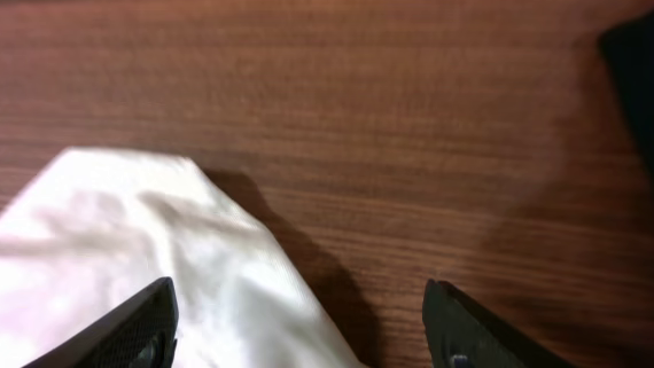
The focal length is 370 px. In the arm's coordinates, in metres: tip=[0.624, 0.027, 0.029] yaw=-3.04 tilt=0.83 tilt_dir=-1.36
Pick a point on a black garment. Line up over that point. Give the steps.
Black garment: at (639, 46)
Spot straight below the gripper: (320, 302)
Error right in the image ≈ 0.111 m
Error up in the image ≈ 0.080 m
Image right, in the arm's axes = (cos(yaw), sin(yaw)) = (cos(-3.04), sin(-3.04)) = (-0.995, -0.101)
Image up, in the arm's axes = (-sin(yaw), cos(yaw)) = (0.101, -0.995)
Move = error right × image right + error up × image up = 0.111 × (-0.995, -0.101) + 0.080 × (0.101, -0.995) = (-0.102, -0.091) m
Goal = tip + move = (0.624, 0.027) + (-0.102, -0.091) = (0.522, -0.064) m
Distance to move = √((-0.102)² + (-0.091)²) = 0.137 m
Lined up already (within 0.02 m)? 0.137 ≥ 0.02, so no
